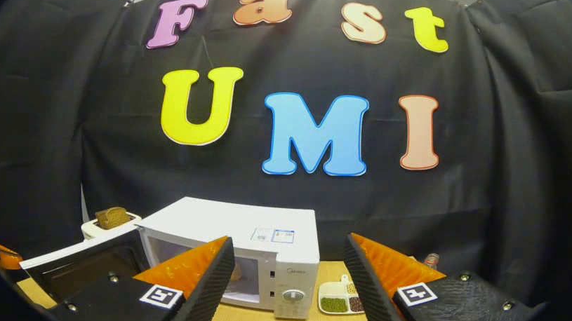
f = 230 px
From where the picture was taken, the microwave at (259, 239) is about 43.2 cm away.
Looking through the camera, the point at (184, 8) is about 68.9 cm away.
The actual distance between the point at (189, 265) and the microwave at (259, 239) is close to 34.8 cm.
